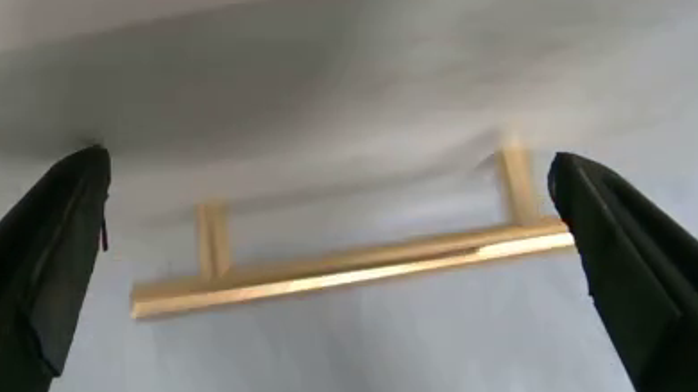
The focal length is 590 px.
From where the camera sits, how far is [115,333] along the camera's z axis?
0.640m

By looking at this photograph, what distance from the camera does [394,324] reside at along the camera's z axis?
2.047 feet

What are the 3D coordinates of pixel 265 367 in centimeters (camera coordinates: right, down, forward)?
(-9.1, 18.5, 62.7)

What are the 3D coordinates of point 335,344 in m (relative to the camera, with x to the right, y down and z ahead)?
(-0.016, 0.157, 0.625)

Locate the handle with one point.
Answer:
(346, 271)

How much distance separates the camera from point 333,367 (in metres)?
0.621

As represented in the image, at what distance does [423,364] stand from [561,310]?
0.491ft

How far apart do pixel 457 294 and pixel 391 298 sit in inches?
2.69

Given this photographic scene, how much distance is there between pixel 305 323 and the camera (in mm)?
631

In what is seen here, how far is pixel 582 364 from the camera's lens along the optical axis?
0.606m

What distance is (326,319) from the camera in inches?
24.79

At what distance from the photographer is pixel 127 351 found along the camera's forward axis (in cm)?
63.3

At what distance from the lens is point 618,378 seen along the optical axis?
600 millimetres
